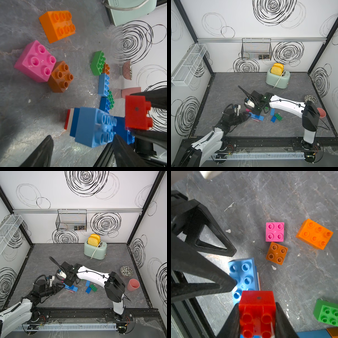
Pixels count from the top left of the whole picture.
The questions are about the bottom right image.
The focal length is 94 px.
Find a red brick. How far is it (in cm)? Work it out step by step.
Location: (257, 315)
Opposite edges: (239, 314), (275, 314)
Size in pixels = 275 − 239 = 36 px
True size ≈ 3.1 cm
Depth = focal length × true size / size in pixels = 94 × 3.1 / 36 = 8.1 cm
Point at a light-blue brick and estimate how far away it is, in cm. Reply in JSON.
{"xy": [242, 272], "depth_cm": 11.7}
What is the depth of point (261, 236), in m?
0.187
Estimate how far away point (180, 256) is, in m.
0.062
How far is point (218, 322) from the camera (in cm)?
21.4
